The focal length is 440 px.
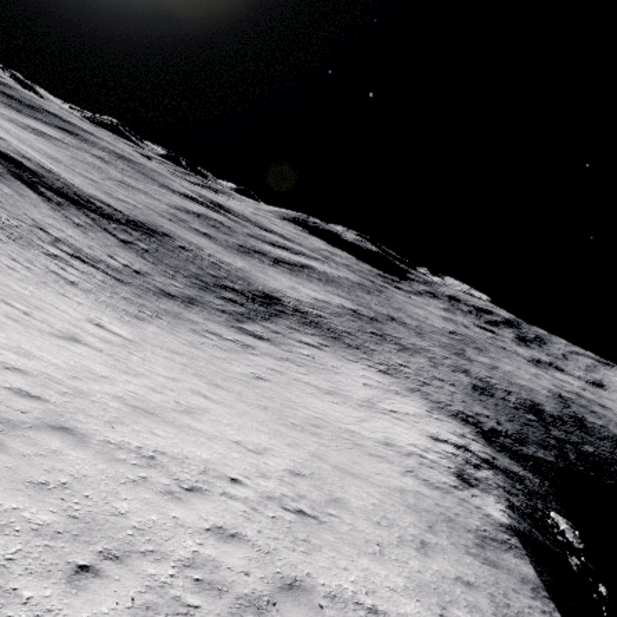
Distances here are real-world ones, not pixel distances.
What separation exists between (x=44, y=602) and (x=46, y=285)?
51.6ft

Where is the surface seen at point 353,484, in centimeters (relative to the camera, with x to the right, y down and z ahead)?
(116, 451, 1199)

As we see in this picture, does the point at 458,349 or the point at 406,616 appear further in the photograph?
the point at 458,349

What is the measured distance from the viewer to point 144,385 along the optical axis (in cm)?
1174

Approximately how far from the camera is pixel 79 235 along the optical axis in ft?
95.5

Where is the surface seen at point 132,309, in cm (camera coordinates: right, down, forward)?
(-853, -5, 2161)

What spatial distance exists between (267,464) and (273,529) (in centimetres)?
295

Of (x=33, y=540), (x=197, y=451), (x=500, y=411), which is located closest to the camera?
(x=33, y=540)

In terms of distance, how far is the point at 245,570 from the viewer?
606cm

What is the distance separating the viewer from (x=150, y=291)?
27.1 m

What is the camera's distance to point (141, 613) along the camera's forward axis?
4.51 meters

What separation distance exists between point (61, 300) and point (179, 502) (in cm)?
1214

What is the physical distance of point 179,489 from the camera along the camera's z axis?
720 centimetres

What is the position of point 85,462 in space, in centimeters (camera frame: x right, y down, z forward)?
(-315, 214, 653)

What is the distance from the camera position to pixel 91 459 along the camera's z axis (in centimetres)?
670

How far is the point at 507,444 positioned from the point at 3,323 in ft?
113

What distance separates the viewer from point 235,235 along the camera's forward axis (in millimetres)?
74199

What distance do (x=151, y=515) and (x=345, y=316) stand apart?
155 ft

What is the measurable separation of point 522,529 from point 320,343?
66.7 feet

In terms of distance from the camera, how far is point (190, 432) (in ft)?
32.9

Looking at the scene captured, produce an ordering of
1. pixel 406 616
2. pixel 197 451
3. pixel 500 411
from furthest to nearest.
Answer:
pixel 500 411 > pixel 197 451 > pixel 406 616

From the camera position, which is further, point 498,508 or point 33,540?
point 498,508

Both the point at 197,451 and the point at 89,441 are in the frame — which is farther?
the point at 197,451
